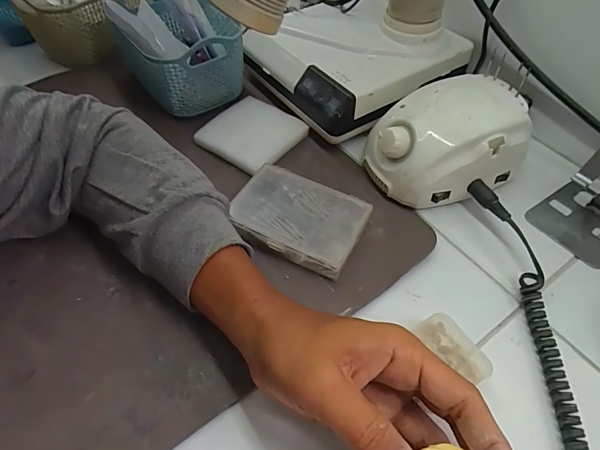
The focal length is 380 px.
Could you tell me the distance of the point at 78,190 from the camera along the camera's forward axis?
0.319 m

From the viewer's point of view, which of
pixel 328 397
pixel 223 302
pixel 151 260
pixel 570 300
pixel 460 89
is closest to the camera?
pixel 328 397

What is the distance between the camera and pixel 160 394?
0.273 meters

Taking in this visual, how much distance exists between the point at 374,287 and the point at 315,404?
0.146 meters

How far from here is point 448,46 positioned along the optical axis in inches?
17.06

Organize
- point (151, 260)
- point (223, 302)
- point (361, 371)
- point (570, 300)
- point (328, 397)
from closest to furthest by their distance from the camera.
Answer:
point (328, 397), point (361, 371), point (223, 302), point (151, 260), point (570, 300)

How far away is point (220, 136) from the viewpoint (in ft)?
1.370

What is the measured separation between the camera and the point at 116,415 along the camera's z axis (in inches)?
10.42

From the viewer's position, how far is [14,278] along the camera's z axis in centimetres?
32.5

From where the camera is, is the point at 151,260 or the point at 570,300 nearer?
the point at 151,260

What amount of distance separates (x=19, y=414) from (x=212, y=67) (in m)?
0.359

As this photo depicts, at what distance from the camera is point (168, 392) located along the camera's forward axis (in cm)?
27.4

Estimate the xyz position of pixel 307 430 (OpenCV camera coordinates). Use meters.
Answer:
(0.005, 0.142, 0.263)

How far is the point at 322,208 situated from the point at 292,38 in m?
0.229

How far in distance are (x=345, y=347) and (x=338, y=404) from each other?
0.031 metres

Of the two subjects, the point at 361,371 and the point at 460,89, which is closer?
the point at 361,371

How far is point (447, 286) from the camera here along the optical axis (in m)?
0.327

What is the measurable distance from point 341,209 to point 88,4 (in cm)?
42.0

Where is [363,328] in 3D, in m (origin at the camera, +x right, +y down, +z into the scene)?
(0.038, 0.062, 0.229)

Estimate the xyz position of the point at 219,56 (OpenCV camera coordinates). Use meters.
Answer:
(-0.089, -0.185, 0.421)

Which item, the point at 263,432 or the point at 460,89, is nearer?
the point at 263,432

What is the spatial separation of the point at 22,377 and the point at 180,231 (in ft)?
0.520

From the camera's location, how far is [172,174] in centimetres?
30.7
